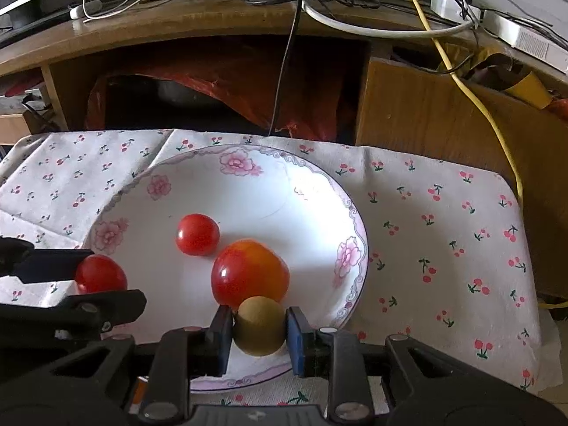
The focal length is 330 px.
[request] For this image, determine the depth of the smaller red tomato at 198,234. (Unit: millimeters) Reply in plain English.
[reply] From the lens, the smaller red tomato at 198,234 is about 207mm away.
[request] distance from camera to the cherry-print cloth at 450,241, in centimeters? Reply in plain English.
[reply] Seen from the camera, the cherry-print cloth at 450,241 lies at a depth of 21.4cm.
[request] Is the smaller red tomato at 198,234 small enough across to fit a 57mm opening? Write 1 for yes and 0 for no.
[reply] 1
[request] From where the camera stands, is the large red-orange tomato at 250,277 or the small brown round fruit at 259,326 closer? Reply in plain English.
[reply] Comparing the large red-orange tomato at 250,277 with the small brown round fruit at 259,326, the nearer to the camera is the small brown round fruit.
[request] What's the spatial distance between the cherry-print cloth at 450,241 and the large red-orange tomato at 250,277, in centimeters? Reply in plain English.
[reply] The 3D distance between the cherry-print cloth at 450,241 and the large red-orange tomato at 250,277 comes to 15.7cm.
